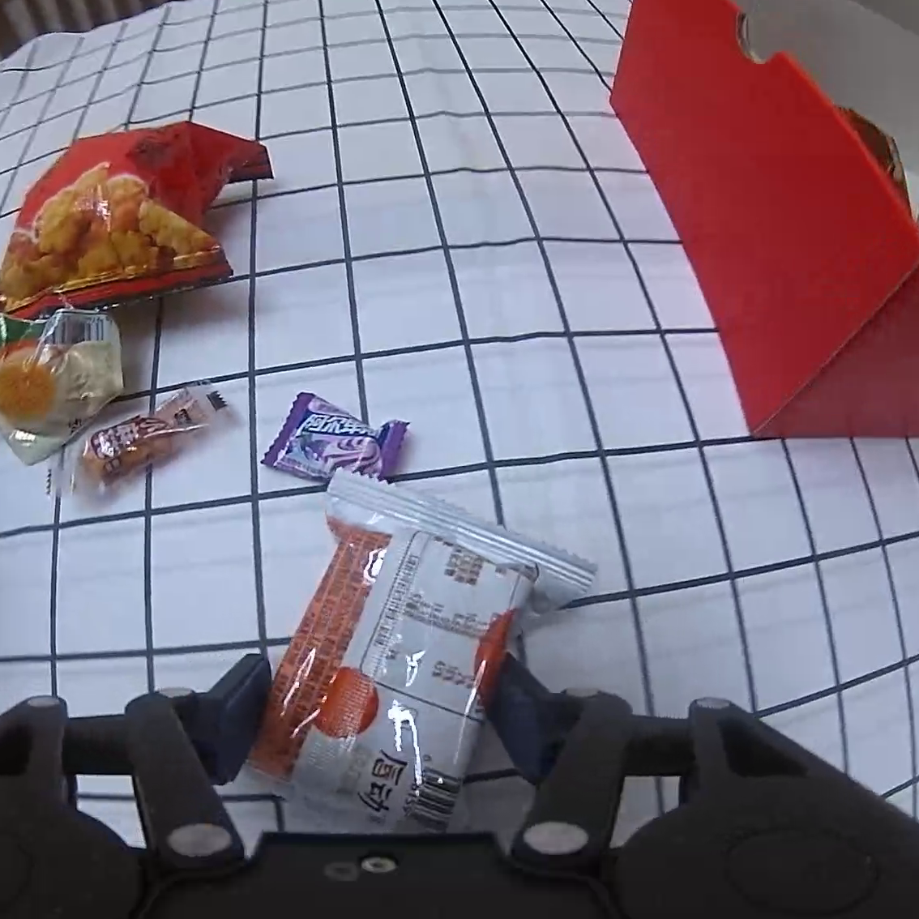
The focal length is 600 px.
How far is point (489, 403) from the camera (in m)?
0.197
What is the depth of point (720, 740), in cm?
7.4
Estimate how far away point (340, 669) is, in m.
0.132
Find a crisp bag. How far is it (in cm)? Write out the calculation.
Location: (386, 673)
Opposite edges: (344, 815), (469, 513)
Apparent size = sqrt((469 - 344)^2 + (815 - 513)^2) = 327 px
Real size ≈ 7.7 cm
Distance from the camera = focal length * real size / apparent size = 600 * 7.7 / 327 = 14.1 cm
